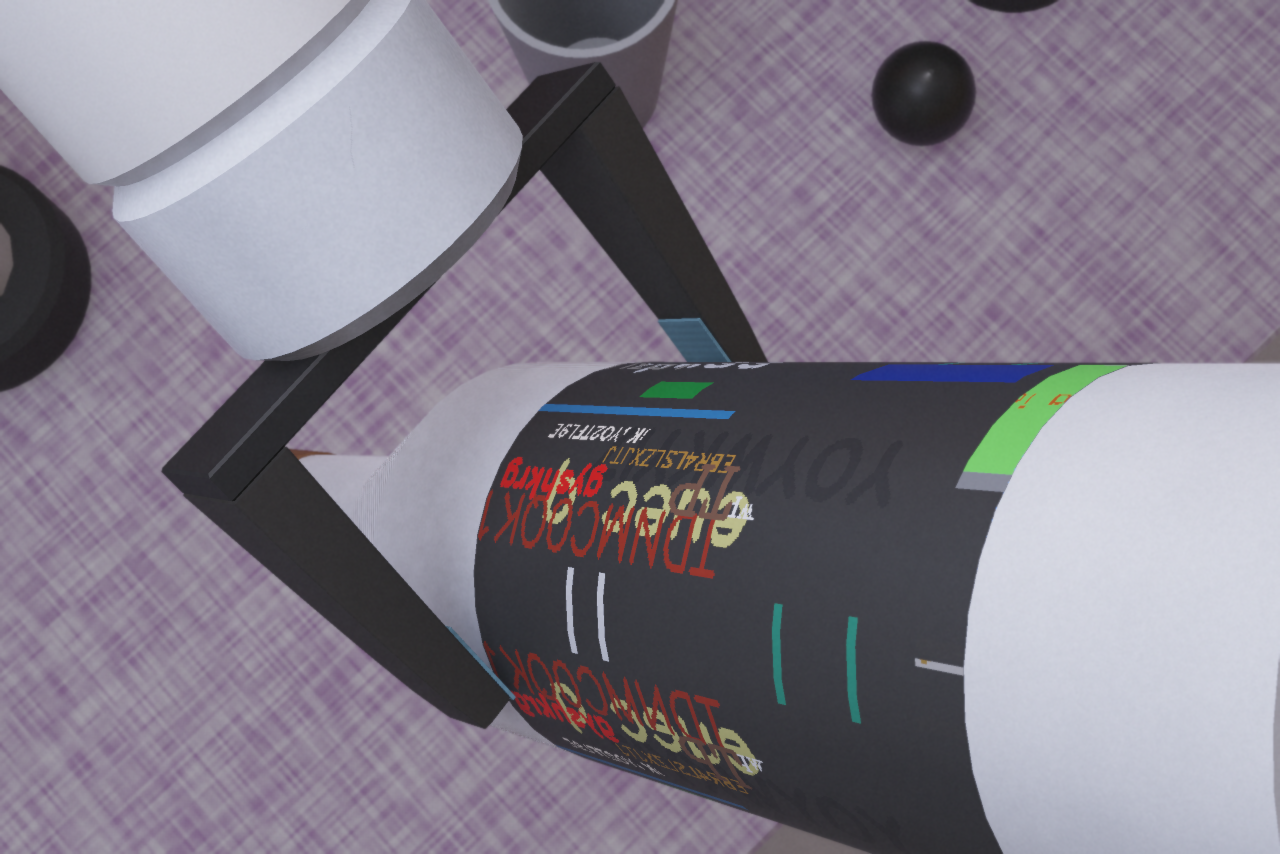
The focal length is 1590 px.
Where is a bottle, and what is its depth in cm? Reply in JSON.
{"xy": [871, 588], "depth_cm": 20.5}
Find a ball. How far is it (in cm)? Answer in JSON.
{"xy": [923, 93], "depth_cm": 59.2}
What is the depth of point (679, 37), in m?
0.641
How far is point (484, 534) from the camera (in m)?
0.276
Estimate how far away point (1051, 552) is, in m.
0.186
